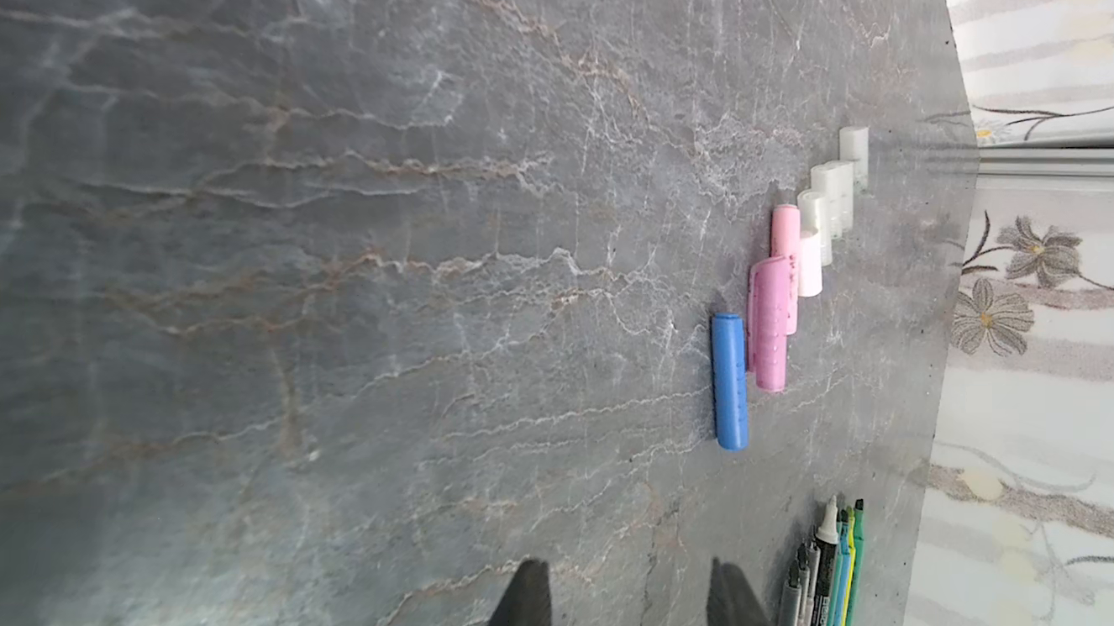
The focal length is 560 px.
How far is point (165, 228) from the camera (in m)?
0.09
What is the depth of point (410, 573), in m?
0.13
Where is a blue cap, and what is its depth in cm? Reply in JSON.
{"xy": [725, 325], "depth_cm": 22.7}
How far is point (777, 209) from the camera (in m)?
0.26
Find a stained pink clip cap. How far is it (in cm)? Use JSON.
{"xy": [769, 273], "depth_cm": 24.3}
